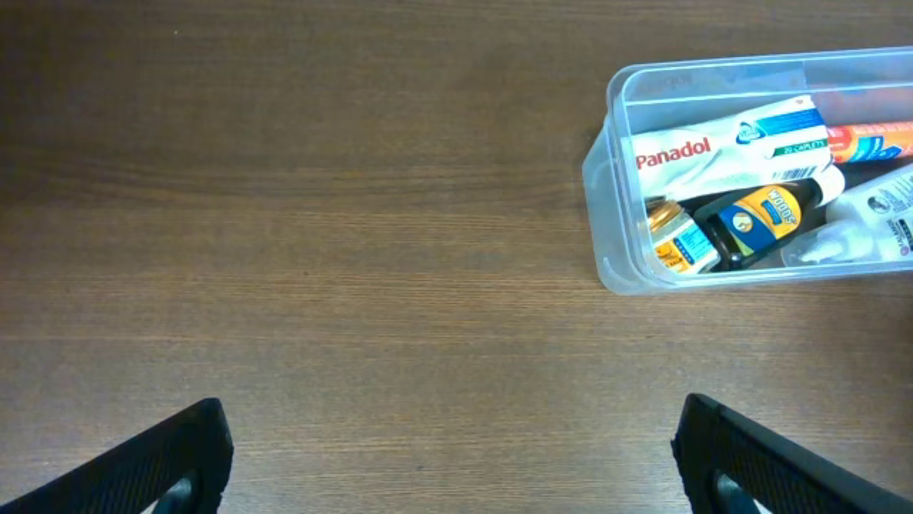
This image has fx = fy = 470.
(1) What left/right and up/down correction puts the container at (666,94) dead ahead of the jaws (cm)? No need to be exact.
Solution: Right by 14 centimetres, up by 4 centimetres.
(2) In which lateral direction, left or right, does the white bottle at (866,233) sit relative to the gripper?
Solution: Right.
(3) How far to go forward till I'm level with the white bottle at (866,233) (cm)? No need to be exact.
Solution: Around 22 centimetres.
(4) Compute the distance along the gripper's forward axis from the finger tips to the container at (666,94). [cm] No need to be exact.
Solution: Around 24 centimetres.
